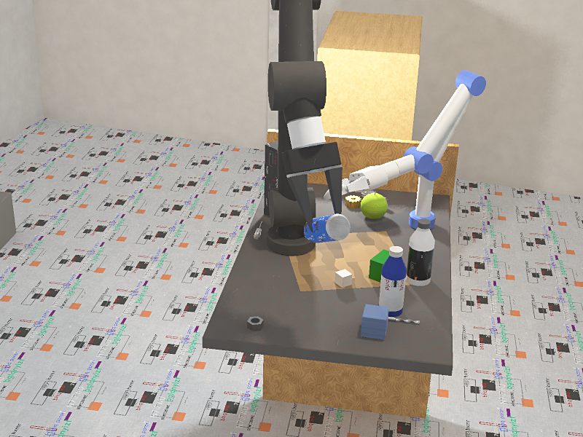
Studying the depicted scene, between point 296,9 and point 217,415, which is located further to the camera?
point 217,415

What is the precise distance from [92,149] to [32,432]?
242.8cm

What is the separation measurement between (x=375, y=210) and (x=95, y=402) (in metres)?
1.267

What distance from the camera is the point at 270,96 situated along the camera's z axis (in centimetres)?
182.9

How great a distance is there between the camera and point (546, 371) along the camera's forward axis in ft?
10.759

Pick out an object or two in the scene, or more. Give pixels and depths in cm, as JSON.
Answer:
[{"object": "bottle", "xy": [393, 282], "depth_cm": 199.3}, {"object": "gear", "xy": [353, 202], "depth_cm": 252.5}]

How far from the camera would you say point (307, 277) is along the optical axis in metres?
2.184

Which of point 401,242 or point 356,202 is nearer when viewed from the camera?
point 401,242

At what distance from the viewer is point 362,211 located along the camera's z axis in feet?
8.090

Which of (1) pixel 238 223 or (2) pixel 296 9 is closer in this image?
(2) pixel 296 9

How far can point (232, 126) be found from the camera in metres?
5.112

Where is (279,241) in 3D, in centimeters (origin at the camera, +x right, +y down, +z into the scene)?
(-3.1, 5.9, 227.2)

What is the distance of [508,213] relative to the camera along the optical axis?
4.458m

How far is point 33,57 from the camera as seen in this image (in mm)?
5266

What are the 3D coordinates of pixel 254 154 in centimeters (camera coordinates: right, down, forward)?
(-21.0, -36.8, 505.9)

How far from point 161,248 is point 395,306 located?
2.172m

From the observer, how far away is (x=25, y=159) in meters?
4.900

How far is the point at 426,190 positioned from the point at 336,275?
0.405 metres
